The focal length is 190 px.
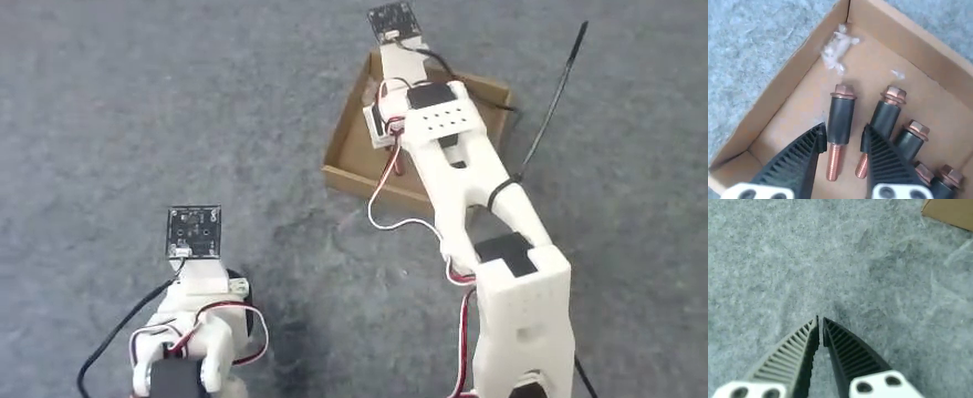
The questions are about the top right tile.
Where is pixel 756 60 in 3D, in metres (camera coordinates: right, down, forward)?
(-0.073, -0.033, 0.155)

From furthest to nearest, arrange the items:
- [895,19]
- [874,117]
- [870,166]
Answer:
[874,117] > [895,19] > [870,166]

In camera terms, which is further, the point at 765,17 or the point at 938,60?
the point at 765,17

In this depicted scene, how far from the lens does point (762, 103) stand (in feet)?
0.405

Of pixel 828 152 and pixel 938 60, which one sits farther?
pixel 828 152

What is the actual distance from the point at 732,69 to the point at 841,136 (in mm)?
105

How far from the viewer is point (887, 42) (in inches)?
5.68

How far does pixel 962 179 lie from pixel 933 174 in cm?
2.2

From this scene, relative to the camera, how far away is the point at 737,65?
154 millimetres

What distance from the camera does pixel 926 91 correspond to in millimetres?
150

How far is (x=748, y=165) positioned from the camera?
0.448ft

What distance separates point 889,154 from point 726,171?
4.02 inches

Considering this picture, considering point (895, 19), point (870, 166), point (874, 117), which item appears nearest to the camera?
point (870, 166)

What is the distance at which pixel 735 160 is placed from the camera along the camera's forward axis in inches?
5.17

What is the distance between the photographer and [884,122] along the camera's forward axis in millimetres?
136

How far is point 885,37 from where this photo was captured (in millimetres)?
140

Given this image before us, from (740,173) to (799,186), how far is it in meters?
0.072

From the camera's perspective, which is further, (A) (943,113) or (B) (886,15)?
(A) (943,113)

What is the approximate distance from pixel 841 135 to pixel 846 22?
0.288 feet

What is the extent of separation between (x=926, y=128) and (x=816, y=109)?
0.084 m

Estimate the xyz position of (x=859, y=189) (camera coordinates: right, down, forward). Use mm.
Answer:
(12, 71, 148)

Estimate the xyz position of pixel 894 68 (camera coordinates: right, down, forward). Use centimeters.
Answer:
(4.0, -2.6, 15.1)

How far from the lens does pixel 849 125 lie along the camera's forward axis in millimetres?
136
